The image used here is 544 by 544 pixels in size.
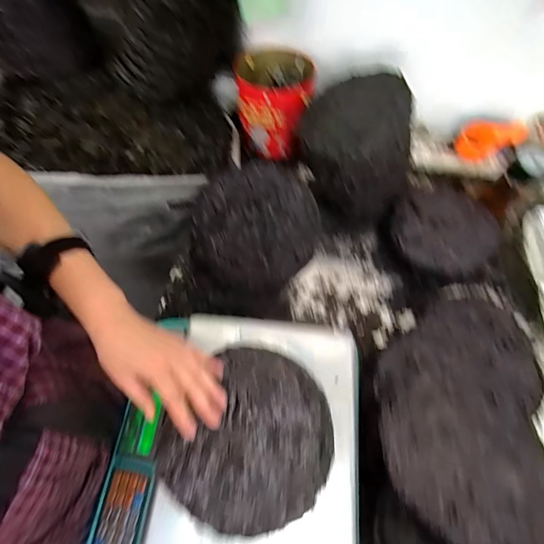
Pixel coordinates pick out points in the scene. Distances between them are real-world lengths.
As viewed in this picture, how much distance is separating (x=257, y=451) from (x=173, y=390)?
0.123 metres

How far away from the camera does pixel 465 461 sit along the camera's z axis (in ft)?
1.308

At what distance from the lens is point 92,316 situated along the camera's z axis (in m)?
0.351

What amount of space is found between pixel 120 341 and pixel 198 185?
38.4 centimetres

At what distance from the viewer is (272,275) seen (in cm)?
53.6

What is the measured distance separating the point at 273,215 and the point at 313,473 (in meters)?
0.366

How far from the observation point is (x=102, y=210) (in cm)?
60.0

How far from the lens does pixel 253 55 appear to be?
2.410ft

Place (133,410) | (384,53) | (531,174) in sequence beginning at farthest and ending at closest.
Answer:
(384,53)
(531,174)
(133,410)

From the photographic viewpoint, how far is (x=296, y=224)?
21.06 inches

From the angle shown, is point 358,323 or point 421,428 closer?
point 421,428

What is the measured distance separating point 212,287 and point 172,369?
27.6 cm

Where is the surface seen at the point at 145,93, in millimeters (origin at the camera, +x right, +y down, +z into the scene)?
(-264, -373, 693)

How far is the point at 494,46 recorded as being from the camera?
79.6cm

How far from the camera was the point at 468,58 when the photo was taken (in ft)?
2.815

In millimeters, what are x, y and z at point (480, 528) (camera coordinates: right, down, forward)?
(226, 278, 360)

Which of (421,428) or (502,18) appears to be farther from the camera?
(502,18)

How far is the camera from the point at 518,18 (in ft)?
2.240

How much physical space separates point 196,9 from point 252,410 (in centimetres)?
63.0

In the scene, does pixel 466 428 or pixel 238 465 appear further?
pixel 466 428

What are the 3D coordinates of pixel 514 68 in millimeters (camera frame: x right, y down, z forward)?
(624, -524, 852)

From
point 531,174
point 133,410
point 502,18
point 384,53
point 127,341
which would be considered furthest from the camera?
point 384,53

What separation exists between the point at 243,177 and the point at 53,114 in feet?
1.455
